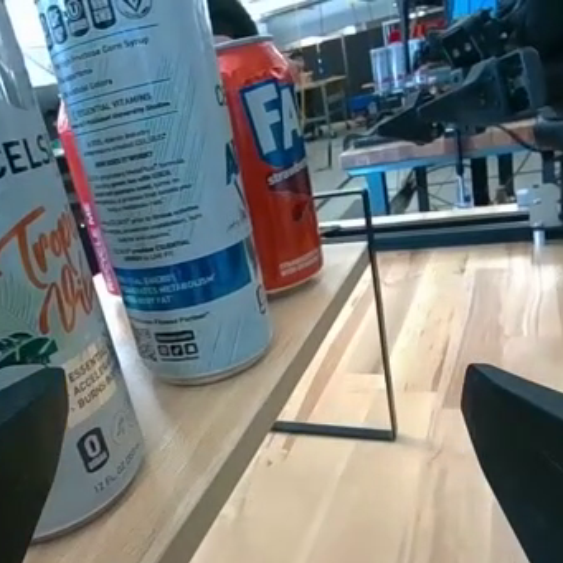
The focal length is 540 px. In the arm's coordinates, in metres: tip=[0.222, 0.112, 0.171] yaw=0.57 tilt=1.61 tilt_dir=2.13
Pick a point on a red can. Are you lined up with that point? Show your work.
Red can: pixel (255, 66)
Spot straight below the gripper: below the image
Error right in the image: about 0.025 m
Error up in the image: about 0.162 m
Image right, in the arm's axes = (cos(yaw), sin(yaw)) = (cos(0.57), sin(0.57)) = (0.842, 0.540)
Image up, in the arm's axes = (-sin(yaw), cos(yaw)) = (-0.540, 0.842)
Move = error right * image right + error up * image up = 0.025 * (0.842, 0.540) + 0.162 * (-0.540, 0.842) = (-0.066, 0.150) m
New position = tip + move = (0.222, 0.112) + (-0.066, 0.150) = (0.156, 0.262) m
Distance to move = sqrt((-0.066)^2 + 0.150^2) = 0.164 m
Lined up (within 0.02 m)? 0.164 >= 0.02, so no
